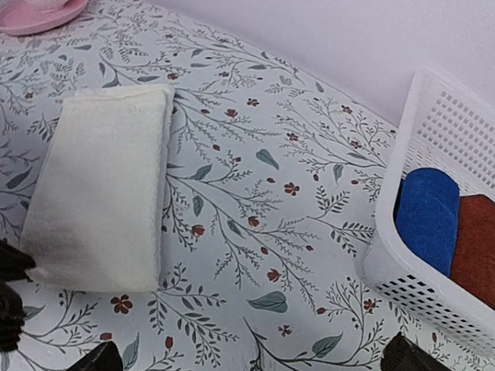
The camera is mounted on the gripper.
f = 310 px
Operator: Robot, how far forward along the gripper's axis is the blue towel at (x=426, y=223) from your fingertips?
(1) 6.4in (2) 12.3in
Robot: (1)
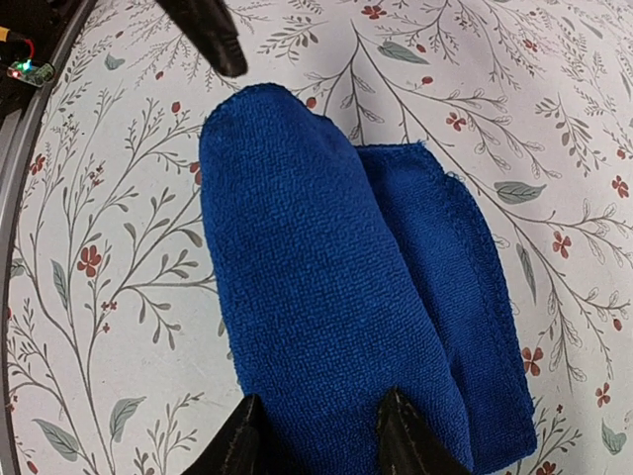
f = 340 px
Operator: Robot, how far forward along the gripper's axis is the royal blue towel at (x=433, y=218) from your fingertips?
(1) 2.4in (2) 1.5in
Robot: (1)
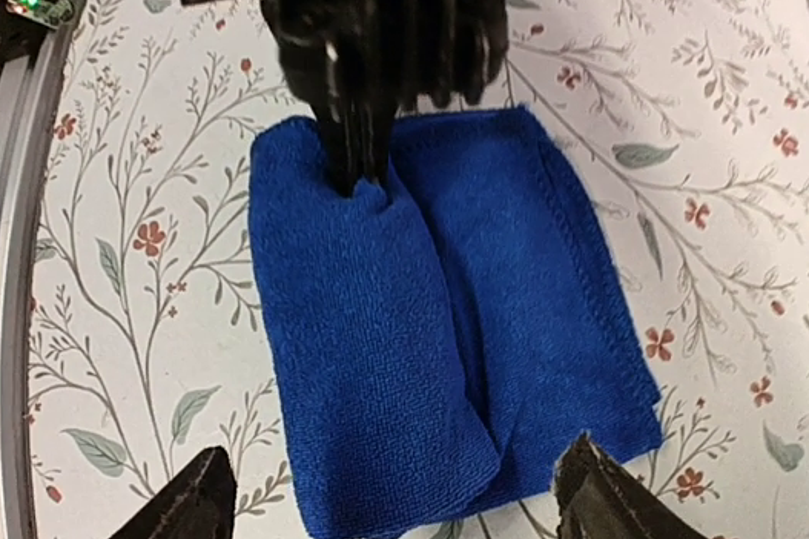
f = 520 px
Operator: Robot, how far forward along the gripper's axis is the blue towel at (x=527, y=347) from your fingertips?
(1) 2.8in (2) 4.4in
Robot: (1)
